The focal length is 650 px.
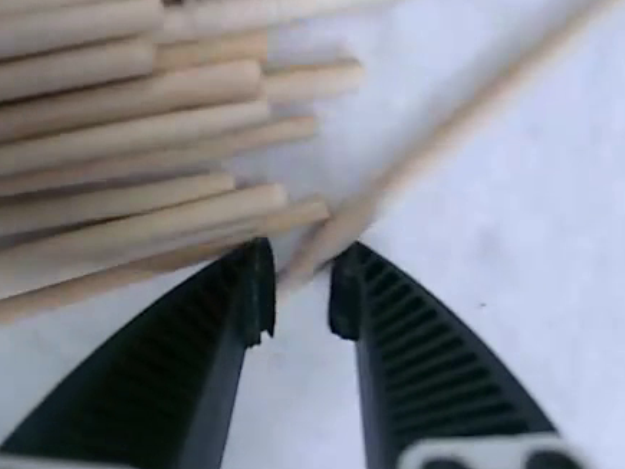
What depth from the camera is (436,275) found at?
15.3 cm

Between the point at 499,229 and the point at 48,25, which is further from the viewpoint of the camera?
the point at 499,229

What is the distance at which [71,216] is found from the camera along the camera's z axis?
0.124m

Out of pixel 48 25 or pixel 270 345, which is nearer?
pixel 48 25

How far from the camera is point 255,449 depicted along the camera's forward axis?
7.56 inches

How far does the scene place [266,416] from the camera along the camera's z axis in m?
0.183

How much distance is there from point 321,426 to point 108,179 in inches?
3.89

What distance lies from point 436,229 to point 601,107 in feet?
0.137

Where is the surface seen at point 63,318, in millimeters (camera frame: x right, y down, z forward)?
(-61, 20, 161)

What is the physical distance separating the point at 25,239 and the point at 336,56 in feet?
0.235

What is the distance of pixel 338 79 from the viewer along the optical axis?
0.122 meters

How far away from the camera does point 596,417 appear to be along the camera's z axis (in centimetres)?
17.7

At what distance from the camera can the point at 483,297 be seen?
0.156m

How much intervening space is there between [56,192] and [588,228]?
11.1 centimetres

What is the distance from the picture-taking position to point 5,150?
11.0cm

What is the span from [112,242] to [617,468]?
0.495ft

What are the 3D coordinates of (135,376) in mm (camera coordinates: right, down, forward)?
(-26, 21, 99)

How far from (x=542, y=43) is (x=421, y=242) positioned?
50mm

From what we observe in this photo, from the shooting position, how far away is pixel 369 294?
119mm

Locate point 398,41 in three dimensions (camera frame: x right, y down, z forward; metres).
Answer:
(0.016, -0.037, 0.122)
